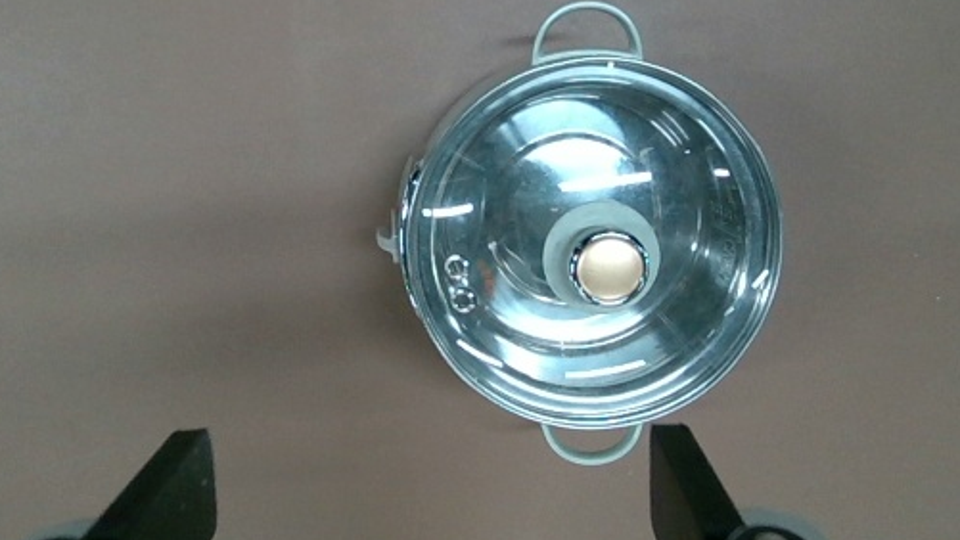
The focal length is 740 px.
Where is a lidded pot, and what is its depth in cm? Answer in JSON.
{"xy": [594, 265], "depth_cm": 41.6}
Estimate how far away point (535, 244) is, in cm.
55.7
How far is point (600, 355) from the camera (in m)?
0.53
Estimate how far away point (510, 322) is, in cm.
54.1
